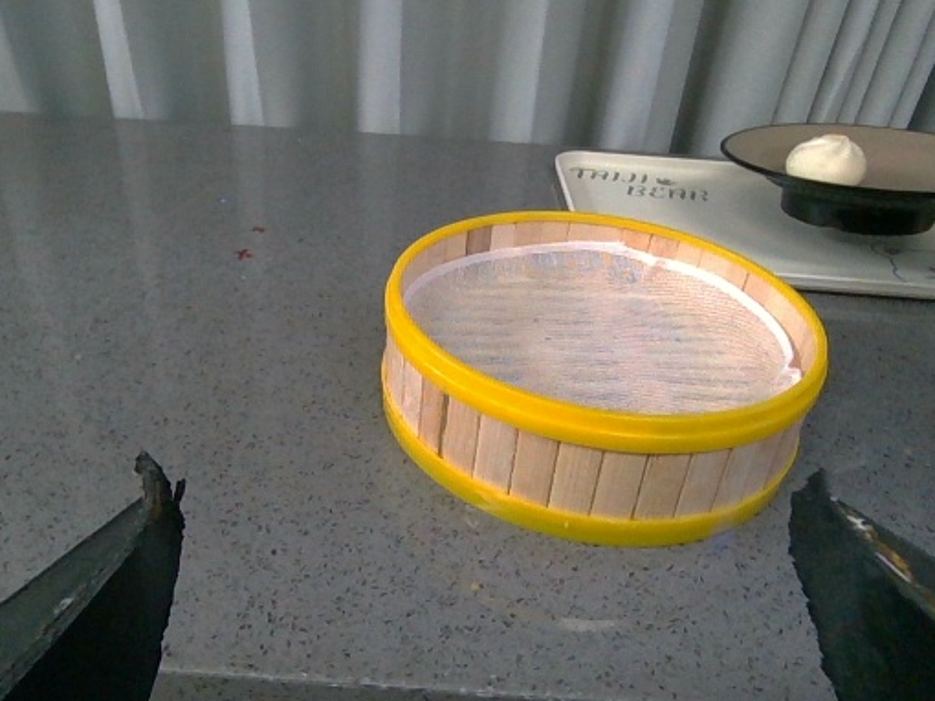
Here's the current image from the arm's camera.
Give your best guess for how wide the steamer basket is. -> 18.3 centimeters wide.
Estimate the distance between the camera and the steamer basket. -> About 29.5 centimeters.
